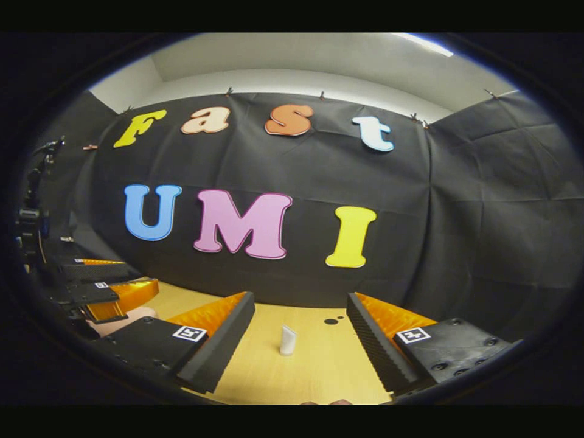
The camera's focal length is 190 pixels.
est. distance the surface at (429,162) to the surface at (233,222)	95.6 cm.
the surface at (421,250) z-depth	67.8 cm.
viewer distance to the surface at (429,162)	65.7 cm.
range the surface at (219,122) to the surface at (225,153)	21.5 cm.
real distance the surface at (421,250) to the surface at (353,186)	47.2 cm.
